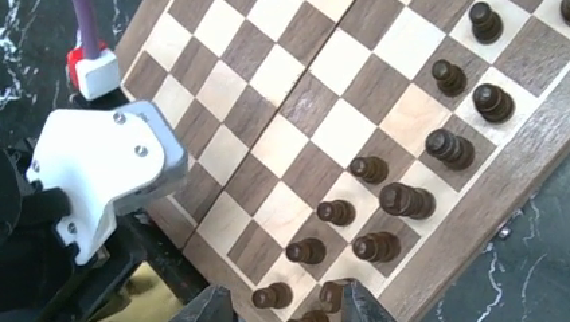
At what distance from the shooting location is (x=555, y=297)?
294mm

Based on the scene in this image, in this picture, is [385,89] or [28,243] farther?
[385,89]

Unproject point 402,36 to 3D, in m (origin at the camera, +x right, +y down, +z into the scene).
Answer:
(0.065, -0.068, 0.328)

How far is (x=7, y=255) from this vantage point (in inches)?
10.43

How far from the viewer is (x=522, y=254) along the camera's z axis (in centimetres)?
30.6

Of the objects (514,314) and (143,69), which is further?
(143,69)

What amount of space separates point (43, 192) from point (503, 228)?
0.765 ft

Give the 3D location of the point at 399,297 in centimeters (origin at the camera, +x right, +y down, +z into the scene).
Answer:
(6.3, 7.5, 31.1)

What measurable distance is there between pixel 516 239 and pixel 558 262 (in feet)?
0.08

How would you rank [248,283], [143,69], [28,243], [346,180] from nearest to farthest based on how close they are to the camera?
[28,243] < [346,180] < [248,283] < [143,69]

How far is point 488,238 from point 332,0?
164 mm

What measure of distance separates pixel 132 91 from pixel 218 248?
0.13m

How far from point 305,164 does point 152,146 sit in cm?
10.9

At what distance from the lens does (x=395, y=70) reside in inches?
12.91

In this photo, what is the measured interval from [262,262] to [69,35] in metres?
0.27

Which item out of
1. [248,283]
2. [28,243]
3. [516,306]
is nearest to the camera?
[28,243]

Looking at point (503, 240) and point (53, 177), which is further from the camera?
point (503, 240)

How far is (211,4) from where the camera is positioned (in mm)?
399

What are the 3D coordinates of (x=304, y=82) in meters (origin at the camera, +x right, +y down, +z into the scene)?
(0.012, -0.046, 0.356)

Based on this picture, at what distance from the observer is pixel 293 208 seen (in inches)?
13.77

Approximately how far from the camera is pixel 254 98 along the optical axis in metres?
0.37

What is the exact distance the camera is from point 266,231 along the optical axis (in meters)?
0.36

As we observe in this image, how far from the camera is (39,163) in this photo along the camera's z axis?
0.923ft
